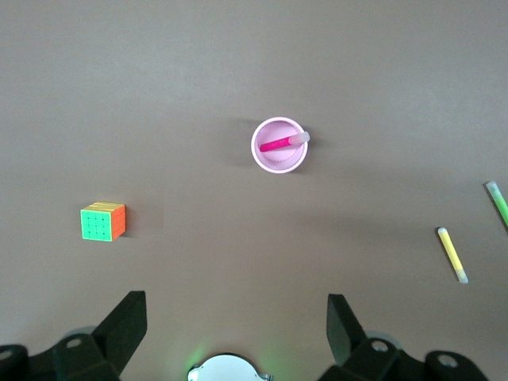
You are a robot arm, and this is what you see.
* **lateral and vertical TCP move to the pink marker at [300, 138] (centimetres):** 8 right, 12 up
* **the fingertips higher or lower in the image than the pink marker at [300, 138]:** lower
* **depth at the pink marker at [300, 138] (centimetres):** 48
